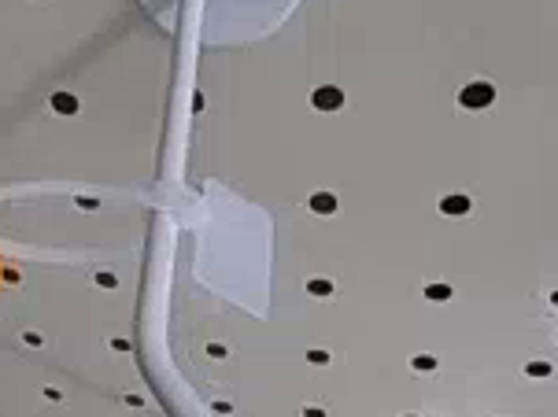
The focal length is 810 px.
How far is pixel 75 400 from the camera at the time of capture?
260 millimetres

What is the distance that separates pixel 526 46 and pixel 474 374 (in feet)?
0.33

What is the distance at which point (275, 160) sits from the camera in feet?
0.62

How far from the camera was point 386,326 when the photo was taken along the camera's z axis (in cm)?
22.4

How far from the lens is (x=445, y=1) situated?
6.40 inches

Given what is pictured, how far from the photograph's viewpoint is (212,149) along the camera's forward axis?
0.613 feet

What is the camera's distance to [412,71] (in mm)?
172

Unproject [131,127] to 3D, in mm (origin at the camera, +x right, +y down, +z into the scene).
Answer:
(-34, -19, 184)

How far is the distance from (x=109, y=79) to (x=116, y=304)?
0.07m

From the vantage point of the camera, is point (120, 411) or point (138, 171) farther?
point (120, 411)

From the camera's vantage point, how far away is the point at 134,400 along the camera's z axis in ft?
0.84

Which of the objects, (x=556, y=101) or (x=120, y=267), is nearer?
(x=556, y=101)

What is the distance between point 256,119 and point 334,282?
0.05 m

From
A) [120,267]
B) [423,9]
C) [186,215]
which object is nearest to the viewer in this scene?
[186,215]

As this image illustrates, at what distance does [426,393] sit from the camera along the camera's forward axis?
24.1 centimetres

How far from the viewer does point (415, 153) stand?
185 millimetres

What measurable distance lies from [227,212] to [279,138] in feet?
0.23

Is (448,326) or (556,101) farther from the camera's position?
(448,326)

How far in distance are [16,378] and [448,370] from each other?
0.439ft

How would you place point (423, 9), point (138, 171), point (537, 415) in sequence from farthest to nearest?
1. point (537, 415)
2. point (138, 171)
3. point (423, 9)

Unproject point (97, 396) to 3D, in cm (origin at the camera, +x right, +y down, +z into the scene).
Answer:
(-5.9, 6.2, 25.6)

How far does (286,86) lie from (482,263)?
0.07 meters

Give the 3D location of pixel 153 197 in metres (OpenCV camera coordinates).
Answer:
(-0.017, -0.002, 0.110)
